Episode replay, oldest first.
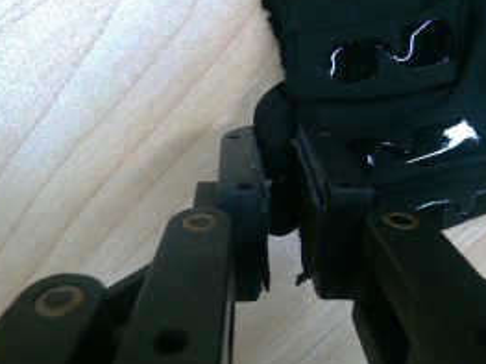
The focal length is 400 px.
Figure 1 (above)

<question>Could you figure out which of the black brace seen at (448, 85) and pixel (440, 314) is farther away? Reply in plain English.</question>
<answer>The black brace seen at (448, 85) is the more distant one.</answer>
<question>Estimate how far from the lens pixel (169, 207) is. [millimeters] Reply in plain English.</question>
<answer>About 109 millimeters.</answer>
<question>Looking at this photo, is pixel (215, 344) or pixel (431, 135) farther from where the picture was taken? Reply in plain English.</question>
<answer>Farther: pixel (431, 135)</answer>
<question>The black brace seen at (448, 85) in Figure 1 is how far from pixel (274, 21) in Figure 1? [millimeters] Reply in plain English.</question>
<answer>I get 44 millimeters.</answer>
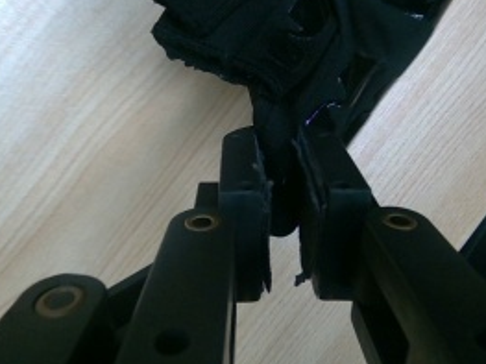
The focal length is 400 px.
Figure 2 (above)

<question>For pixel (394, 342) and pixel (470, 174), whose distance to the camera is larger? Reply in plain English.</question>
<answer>Farther: pixel (470, 174)</answer>
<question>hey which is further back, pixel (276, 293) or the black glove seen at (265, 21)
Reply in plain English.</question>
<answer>Pixel (276, 293) is the more distant one.</answer>
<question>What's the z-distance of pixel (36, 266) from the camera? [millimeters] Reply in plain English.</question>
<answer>It's about 137 millimeters away.</answer>
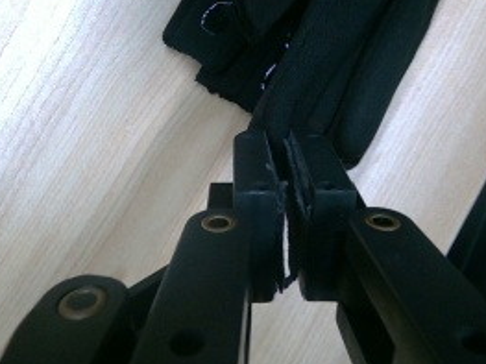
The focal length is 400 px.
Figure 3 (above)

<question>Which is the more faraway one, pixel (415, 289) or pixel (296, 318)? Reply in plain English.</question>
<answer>I think pixel (296, 318).</answer>
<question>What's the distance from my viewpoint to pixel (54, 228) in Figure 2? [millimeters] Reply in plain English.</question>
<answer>Looks like 136 millimeters.</answer>
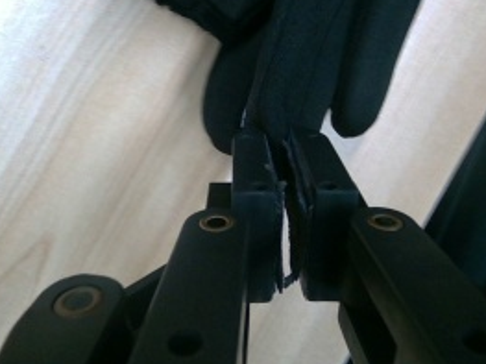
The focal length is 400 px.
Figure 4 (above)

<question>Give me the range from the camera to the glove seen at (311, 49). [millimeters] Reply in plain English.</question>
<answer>Roughly 116 millimeters from the viewpoint.</answer>
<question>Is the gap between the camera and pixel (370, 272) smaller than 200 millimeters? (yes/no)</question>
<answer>yes</answer>
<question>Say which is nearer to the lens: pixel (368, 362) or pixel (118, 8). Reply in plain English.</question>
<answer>Pixel (368, 362) is in front.</answer>
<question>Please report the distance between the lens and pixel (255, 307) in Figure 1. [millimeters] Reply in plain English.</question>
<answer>About 116 millimeters.</answer>
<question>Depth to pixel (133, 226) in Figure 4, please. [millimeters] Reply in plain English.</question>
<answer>Close to 139 millimeters.</answer>
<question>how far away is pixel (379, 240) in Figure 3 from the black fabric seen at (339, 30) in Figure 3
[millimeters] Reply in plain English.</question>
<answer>Straight line: 104 millimeters.</answer>
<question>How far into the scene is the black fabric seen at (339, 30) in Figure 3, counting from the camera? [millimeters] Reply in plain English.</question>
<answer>150 millimeters or so.</answer>
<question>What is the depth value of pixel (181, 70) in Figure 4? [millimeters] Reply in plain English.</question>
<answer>Somewhere near 133 millimeters.</answer>
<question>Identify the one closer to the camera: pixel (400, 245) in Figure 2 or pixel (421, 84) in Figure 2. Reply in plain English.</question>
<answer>Pixel (400, 245) in Figure 2 is closest.</answer>
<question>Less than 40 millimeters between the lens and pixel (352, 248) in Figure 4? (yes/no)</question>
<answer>no</answer>
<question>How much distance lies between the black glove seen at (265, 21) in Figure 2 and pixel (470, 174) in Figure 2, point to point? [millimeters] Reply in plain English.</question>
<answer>My estimate is 113 millimeters.</answer>
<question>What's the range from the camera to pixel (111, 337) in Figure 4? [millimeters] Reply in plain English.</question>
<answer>I'd say 58 millimeters.</answer>
